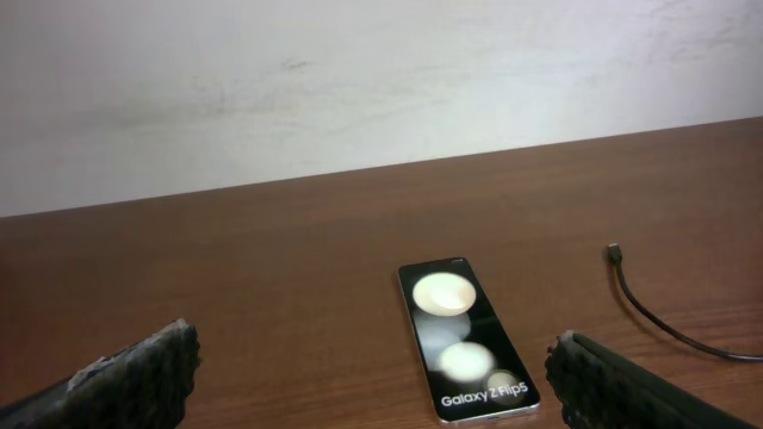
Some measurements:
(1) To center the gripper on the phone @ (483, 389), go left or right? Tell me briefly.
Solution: I'd say right.
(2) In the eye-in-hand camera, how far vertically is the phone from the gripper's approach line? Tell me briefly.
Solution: Roughly 6.0 inches down.
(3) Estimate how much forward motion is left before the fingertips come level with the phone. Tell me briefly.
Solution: 4.5 inches in the pointing direction.
